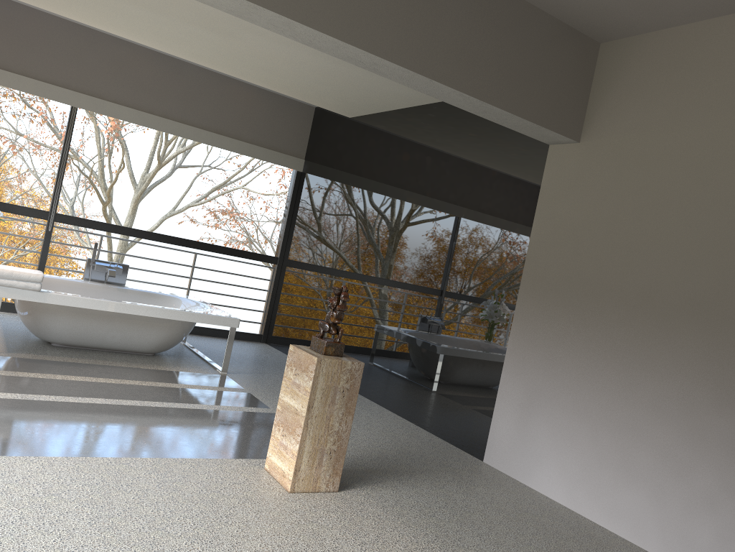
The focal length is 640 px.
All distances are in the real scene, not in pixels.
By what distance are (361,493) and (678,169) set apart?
8.42ft

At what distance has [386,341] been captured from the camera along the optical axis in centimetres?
580

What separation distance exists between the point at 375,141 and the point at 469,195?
172cm

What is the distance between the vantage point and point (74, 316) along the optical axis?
520 centimetres

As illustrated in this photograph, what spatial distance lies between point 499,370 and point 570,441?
30.4 inches

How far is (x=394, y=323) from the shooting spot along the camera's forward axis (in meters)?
5.74

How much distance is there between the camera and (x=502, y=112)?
398 centimetres

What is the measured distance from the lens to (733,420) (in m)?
3.20

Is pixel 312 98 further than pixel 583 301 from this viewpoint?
Yes

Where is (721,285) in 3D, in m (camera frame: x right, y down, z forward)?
(1.87, 0.08, 3.36)

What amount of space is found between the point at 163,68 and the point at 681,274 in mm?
5651

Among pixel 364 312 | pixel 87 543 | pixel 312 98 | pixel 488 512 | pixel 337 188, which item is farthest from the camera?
pixel 337 188

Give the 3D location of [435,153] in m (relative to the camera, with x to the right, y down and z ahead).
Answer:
(0.60, -1.03, 5.67)

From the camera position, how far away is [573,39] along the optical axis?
4177mm

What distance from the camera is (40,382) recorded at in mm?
4243

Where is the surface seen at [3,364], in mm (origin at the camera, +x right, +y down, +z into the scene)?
(-2569, 665, 4489)

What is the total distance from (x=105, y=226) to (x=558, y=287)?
15.9ft

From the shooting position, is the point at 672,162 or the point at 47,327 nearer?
the point at 672,162

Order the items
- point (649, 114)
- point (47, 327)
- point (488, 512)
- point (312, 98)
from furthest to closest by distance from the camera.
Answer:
point (312, 98) > point (47, 327) > point (649, 114) > point (488, 512)

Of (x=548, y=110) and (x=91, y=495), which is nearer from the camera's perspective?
(x=91, y=495)

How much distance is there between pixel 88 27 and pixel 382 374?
15.0 ft

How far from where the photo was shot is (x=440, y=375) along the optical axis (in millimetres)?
5100

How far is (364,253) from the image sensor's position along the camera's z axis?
6373 millimetres
